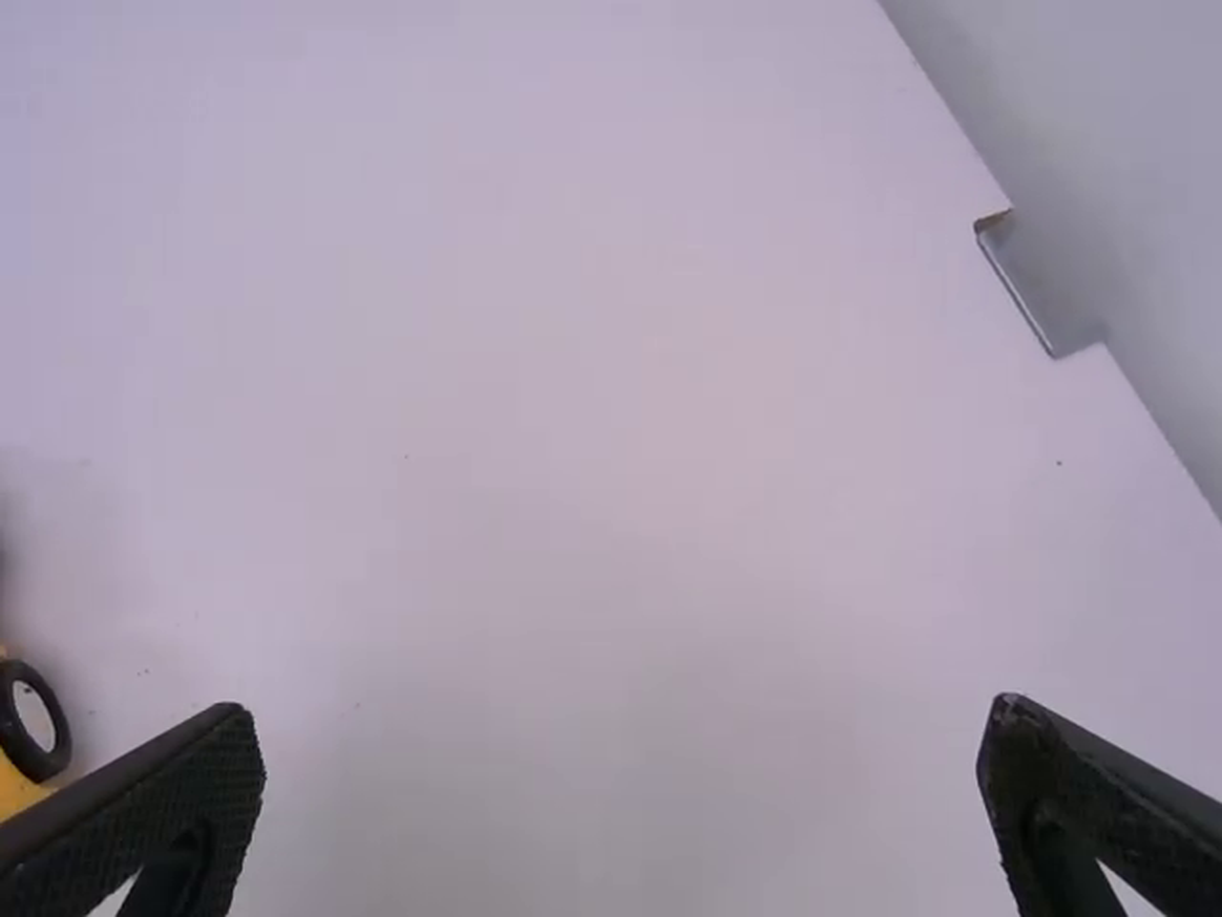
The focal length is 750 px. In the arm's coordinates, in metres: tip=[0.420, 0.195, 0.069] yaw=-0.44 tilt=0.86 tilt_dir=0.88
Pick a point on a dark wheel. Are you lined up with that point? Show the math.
Dark wheel: at (33, 721)
Going straight down, the gripper lands at: (503, 752)
Error right in the image ≈ -0.100 m
Error up in the image ≈ 0.005 m
Image right, in the arm's axes = (cos(yaw), sin(yaw)) = (cos(-0.44), sin(-0.44)) = (0.905, -0.426)
Image up, in the arm's axes = (-sin(yaw), cos(yaw)) = (0.426, 0.905)
Move = error right × image right + error up × image up = -0.100 × (0.905, -0.426) + 0.005 × (0.426, 0.905) = (-0.088, 0.047) m
Goal = tip + move = (0.420, 0.195) + (-0.088, 0.047) = (0.332, 0.242) m
Length of the move = √((-0.088)² + 0.047²) = 0.100 m
Lined up (within 0.02 m)? 0.100 ≥ 0.02, so no
